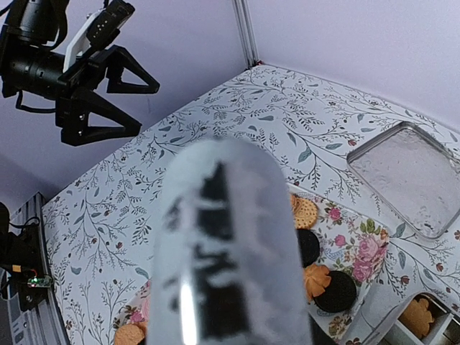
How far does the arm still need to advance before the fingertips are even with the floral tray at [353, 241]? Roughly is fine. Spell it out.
fourteen centimetres
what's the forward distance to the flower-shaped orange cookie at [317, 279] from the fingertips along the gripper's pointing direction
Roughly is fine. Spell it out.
nine centimetres
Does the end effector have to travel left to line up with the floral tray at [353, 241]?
no
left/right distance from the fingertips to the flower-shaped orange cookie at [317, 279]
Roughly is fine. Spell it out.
nine centimetres to the right
